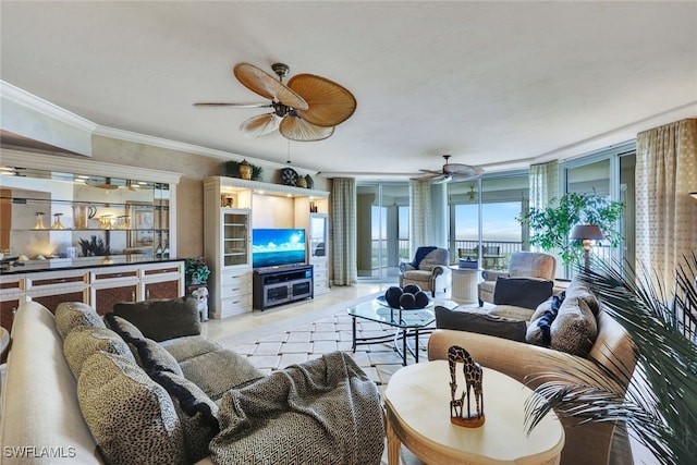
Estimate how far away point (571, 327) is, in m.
1.587
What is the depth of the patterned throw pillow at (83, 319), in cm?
153.3
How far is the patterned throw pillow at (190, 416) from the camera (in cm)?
94.4
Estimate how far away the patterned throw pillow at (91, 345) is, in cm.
117.8
